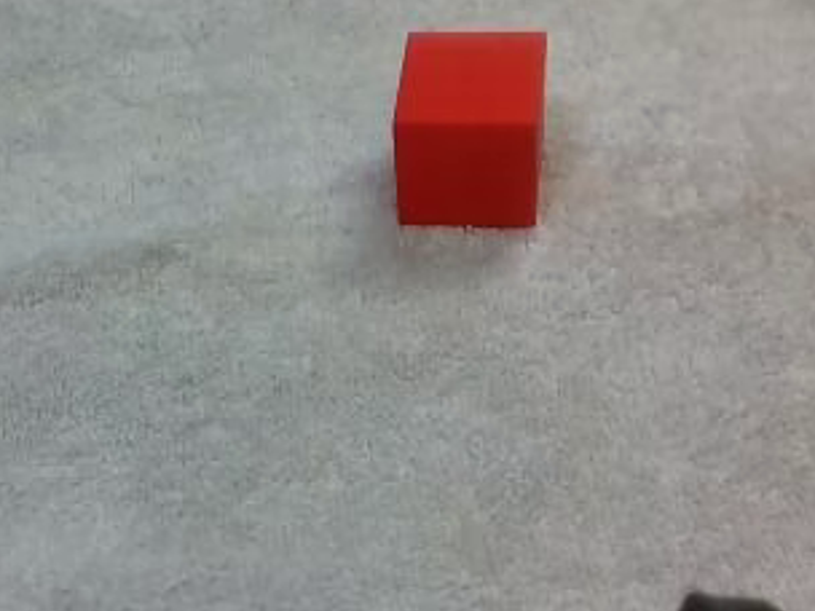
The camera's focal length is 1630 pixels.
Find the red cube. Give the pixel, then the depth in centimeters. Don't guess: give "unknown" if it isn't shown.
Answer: (470, 124), 43 centimeters
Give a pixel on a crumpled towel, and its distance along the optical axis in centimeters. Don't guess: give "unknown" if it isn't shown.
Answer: unknown
